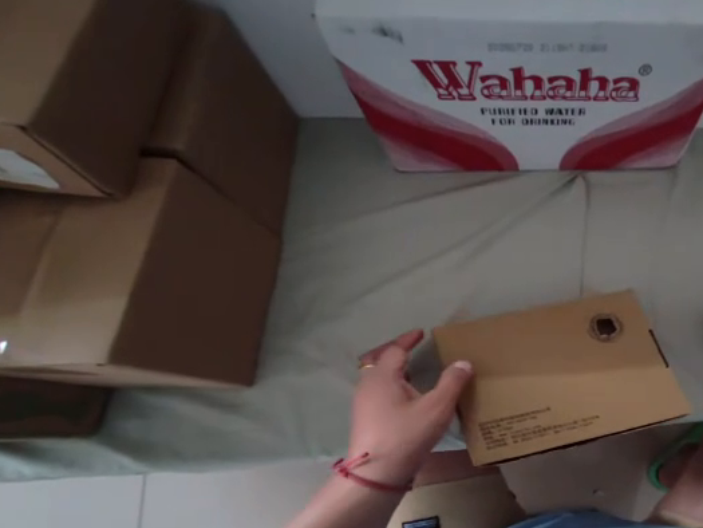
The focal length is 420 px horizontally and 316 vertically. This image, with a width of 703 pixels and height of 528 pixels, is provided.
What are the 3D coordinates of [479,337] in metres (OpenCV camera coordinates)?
(0.095, 0.077, 0.362)

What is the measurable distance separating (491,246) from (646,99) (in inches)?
9.44

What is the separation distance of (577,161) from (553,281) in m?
0.19

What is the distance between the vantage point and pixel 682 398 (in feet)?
0.85

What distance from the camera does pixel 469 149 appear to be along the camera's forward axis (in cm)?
51.1

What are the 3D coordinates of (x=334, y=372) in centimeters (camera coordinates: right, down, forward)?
(-2.4, 13.8, 46.1)

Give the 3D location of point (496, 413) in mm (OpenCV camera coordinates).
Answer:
(97, 153, 316)

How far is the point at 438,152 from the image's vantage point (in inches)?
20.76

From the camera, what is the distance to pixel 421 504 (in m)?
0.40

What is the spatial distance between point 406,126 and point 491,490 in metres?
0.53

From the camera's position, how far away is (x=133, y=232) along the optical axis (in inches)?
16.08

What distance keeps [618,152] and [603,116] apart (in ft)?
0.21

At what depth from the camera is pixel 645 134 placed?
430 mm

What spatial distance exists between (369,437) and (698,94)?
1.613 ft

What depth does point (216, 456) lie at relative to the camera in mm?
458

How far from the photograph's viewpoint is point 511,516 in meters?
0.41

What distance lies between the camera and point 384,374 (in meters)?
0.32
